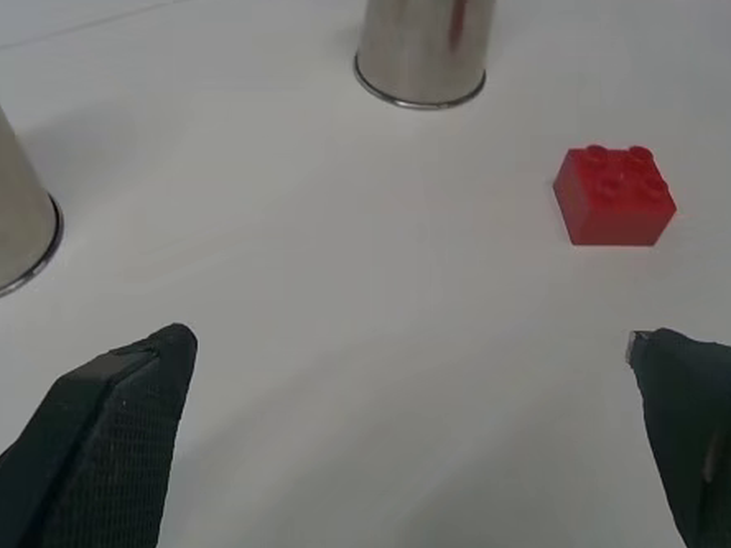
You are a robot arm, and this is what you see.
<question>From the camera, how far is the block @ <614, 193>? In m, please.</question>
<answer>0.219 meters.</answer>
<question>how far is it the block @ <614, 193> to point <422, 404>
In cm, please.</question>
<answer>10.0 centimeters.</answer>
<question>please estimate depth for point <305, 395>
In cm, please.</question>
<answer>18.4 centimeters.</answer>
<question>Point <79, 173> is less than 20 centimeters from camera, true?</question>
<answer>No.</answer>
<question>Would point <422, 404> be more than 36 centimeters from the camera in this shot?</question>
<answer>No.</answer>
